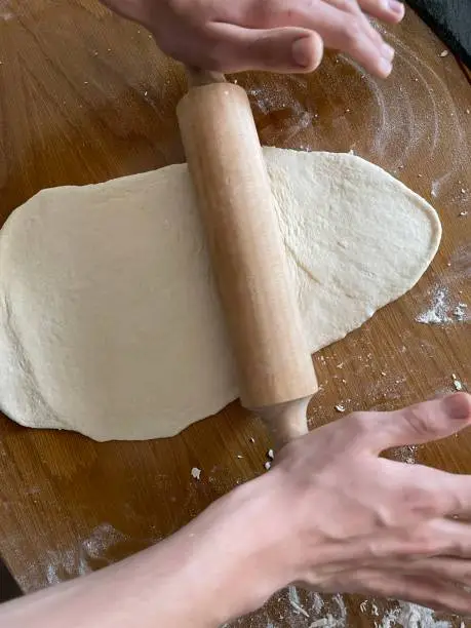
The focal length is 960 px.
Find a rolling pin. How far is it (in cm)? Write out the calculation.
Position in the image: (247, 253)
Edge pixels: (204, 72), (290, 438)
Span in the image = √((290 - 204)² + (438 - 72)²) = 376 px
Actual span ≈ 27.0 cm
Depth = focal length × actual span / span in the image = 960 × 27.0 / 376 = 68.9 cm
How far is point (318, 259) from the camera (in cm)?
74.1
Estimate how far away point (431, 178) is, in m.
0.776
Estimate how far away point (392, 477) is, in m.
0.641
